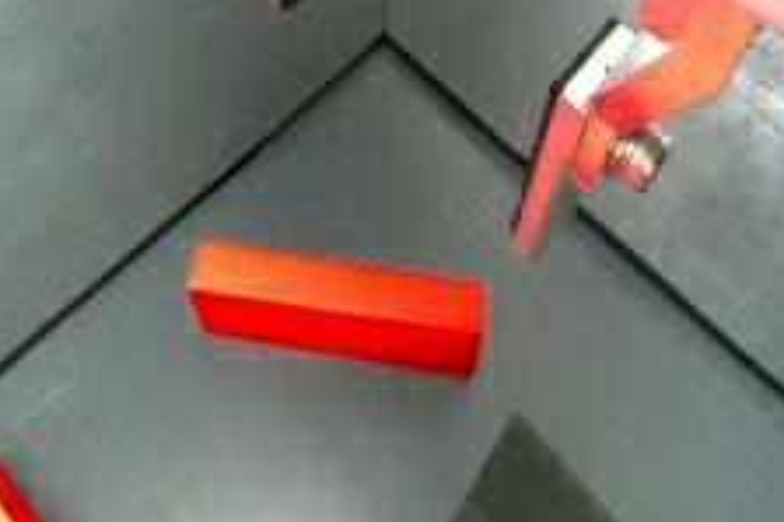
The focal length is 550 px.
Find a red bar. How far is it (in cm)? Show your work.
Location: (313, 303)
Opposite edges: (192, 282), (482, 331)
Apparent size = √((482 - 192)² + (331 - 282)²) = 294 px
Physical size ≈ 14.6 cm
Depth = focal length · physical size / apparent size = 550 · 14.6 / 294 = 27.3 cm
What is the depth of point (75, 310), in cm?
31.2
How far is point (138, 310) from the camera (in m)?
0.313
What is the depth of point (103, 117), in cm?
31.0
